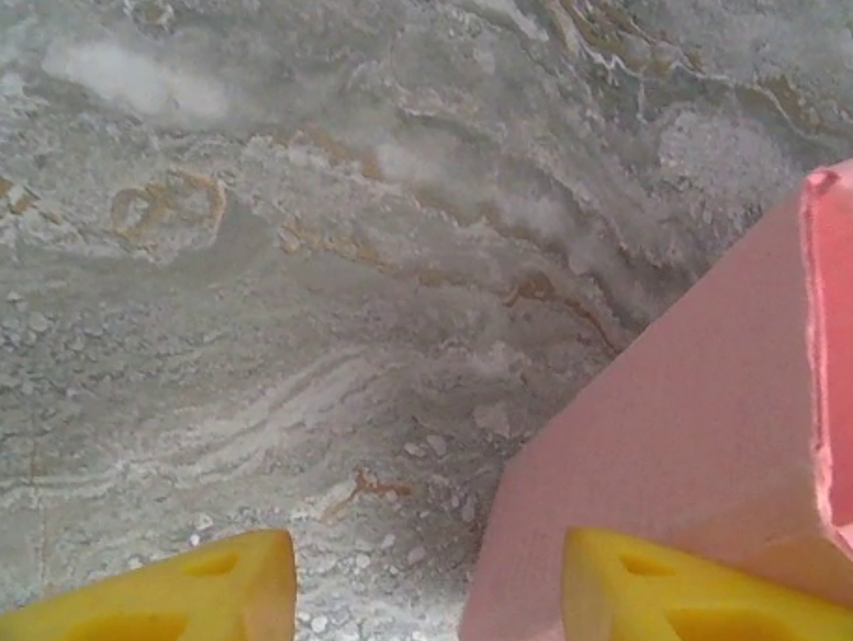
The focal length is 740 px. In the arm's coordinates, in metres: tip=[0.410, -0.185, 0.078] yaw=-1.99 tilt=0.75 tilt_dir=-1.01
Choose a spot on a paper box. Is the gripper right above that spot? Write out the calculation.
Paper box: pixel (799, 430)
Where the gripper would land: (288, 514)
Gap right in the picture ≈ 0.024 m
Gap up in the picture ≈ 0.018 m
Picture right, in the arm's axes = (cos(yaw), sin(yaw)) = (cos(-1.99), sin(-1.99)) = (-0.407, -0.913)
Picture up, in the arm's axes = (-sin(yaw), cos(yaw)) = (0.913, -0.407)
Move = gap right * picture right + gap up * picture up = 0.024 * (-0.407, -0.913) + 0.018 * (0.913, -0.407) = (0.007, -0.029) m
Target = tip + move = (0.410, -0.185) + (0.007, -0.029) = (0.417, -0.214) m
Distance to move = sqrt(0.007^2 + (-0.029)^2) = 0.030 m
Lined up (within 0.02 m)? 0.030 >= 0.02, so no
